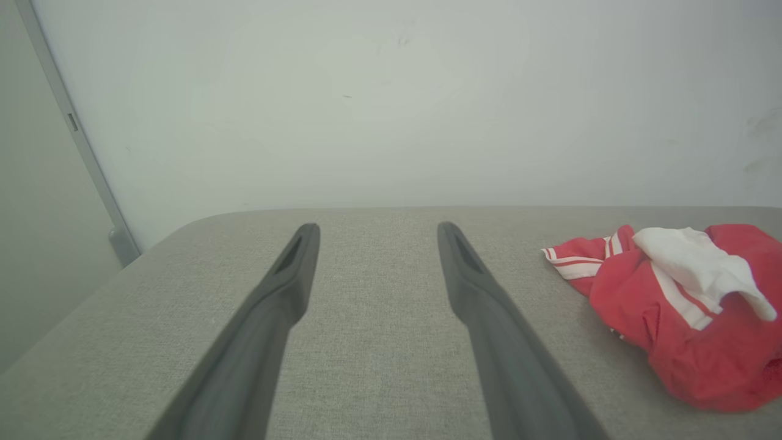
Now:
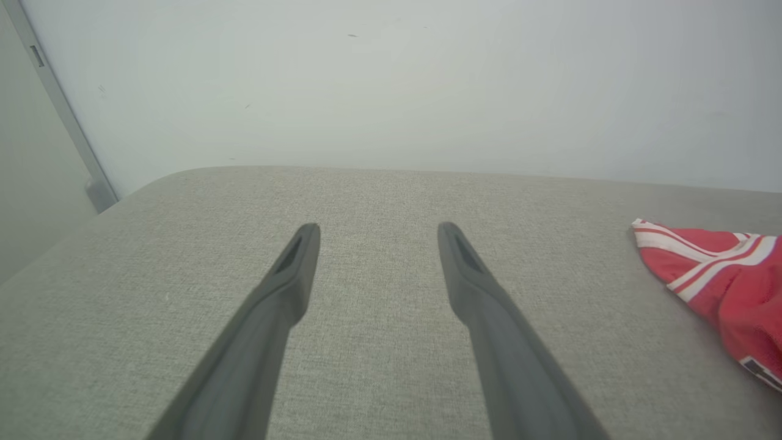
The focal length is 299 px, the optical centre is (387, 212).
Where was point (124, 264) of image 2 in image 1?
[172, 297]
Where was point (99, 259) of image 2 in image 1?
[149, 295]
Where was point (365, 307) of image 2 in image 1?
[372, 318]
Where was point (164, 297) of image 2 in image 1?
[210, 321]
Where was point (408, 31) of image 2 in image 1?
[395, 91]
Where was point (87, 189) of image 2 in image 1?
[110, 238]
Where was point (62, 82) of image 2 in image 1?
[92, 143]
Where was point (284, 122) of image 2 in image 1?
[292, 170]
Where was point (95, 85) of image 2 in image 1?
[123, 145]
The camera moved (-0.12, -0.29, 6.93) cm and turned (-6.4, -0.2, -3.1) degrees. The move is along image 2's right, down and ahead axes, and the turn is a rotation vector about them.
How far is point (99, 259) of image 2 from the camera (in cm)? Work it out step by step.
In image 1: (149, 295)
Lens distortion: too large to triangulate
Depth by eye ≈ 27.5 cm
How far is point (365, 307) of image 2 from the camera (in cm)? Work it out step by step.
In image 1: (372, 318)
Lens distortion: small
Corrected for the turn = (372, 318) rotated by (6.4, 0.2, 3.1) degrees = (369, 281)
Parallax in y = 281 - 307 = -26 px
Pixels from centre = 281 - 212 = 69 px
Depth = (focal length · move down - pixels from centre · move ahead) / parallax = (299 · (-0.29) - 69 · 6.93) / (-26) = (-86.71 - 478.17) / (-26) = -564.88 / (-26) = 21.7 cm
